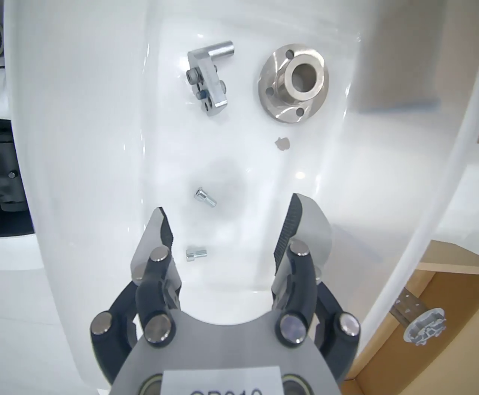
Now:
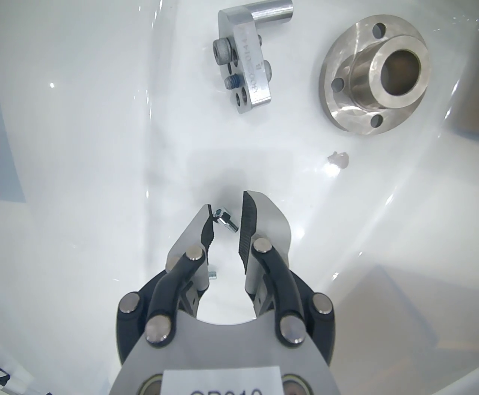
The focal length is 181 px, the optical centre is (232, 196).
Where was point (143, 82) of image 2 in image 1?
[136, 100]
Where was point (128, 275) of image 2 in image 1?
[125, 269]
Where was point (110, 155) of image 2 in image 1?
[110, 157]
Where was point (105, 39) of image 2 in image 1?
[107, 71]
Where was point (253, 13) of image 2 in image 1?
[210, 52]
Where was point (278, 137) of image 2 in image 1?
[238, 130]
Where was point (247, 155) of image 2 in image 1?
[217, 146]
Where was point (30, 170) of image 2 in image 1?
[38, 177]
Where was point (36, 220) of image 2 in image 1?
[39, 225]
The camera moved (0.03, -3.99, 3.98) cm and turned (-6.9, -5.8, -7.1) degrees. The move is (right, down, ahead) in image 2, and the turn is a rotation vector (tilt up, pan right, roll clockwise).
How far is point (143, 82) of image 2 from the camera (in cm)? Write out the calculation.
Same point in image 1: (136, 100)
Lens distortion: too large to triangulate
Depth by eye ≈ 11.0 cm
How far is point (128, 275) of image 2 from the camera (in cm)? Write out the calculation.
Same point in image 1: (125, 269)
Lens distortion: small
Without the rotation = (125, 269) rotated by (6.9, 5.8, 7.1) degrees = (145, 230)
Shift in y = 230 - 275 = -45 px
Pixels from centre = 230 - 196 = 34 px
Depth = (focal length × move down - pixels from centre × move ahead) / shift = (181 × (-3.99) - 34 × 3.98) / (-45) = (-722.19 - 135.32) / (-45) = -857.51 / (-45) = 19.1 cm
